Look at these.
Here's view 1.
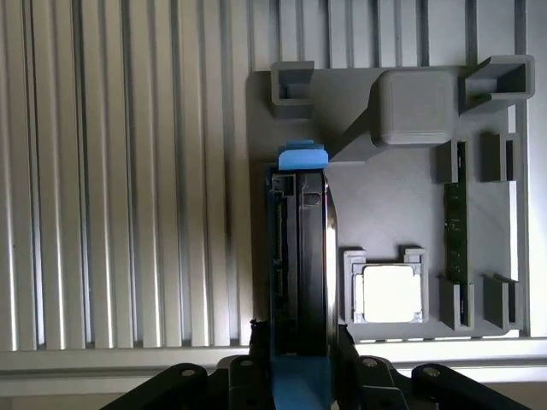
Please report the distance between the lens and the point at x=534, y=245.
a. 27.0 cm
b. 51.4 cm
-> a
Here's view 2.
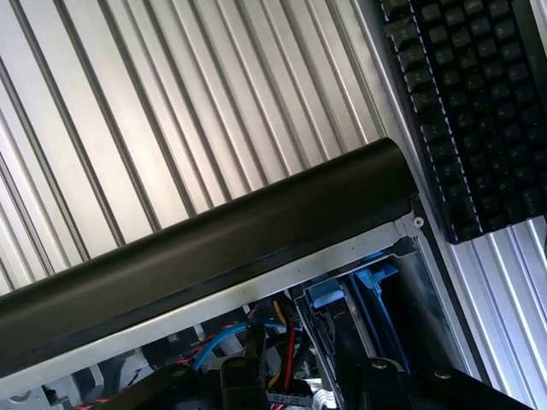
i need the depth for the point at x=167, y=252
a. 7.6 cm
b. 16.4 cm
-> b
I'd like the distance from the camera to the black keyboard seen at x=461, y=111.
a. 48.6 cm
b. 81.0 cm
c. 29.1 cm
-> c
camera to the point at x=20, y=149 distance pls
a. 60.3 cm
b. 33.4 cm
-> b
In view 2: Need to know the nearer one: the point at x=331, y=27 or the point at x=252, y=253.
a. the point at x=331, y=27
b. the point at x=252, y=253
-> b
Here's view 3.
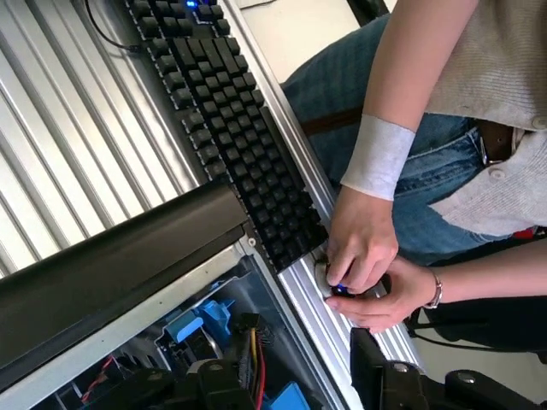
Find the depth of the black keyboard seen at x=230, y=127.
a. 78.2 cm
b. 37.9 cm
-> b
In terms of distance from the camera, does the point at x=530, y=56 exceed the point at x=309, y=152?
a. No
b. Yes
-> a
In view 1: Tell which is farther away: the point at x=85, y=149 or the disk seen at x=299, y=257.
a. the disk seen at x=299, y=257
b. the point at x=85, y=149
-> b
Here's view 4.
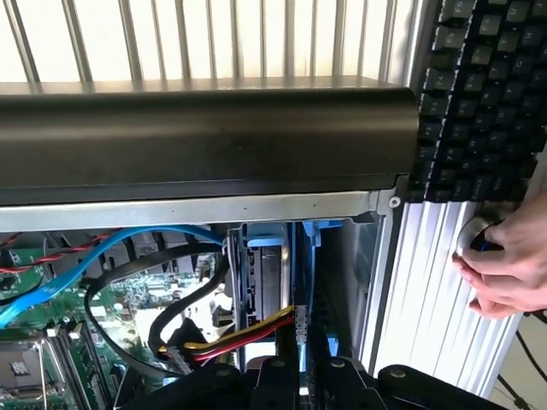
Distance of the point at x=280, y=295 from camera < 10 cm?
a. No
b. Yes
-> a
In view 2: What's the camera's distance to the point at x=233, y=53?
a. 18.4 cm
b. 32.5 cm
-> b
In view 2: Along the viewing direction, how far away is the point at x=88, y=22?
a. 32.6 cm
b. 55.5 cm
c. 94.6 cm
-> a
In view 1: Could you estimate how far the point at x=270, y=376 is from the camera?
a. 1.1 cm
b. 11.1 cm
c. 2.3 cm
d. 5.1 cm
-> b
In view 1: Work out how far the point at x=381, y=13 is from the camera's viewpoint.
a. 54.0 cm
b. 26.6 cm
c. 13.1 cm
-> b
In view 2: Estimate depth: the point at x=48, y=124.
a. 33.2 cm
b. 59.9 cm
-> a
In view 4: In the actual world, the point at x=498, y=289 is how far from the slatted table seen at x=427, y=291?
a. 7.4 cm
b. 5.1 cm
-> a
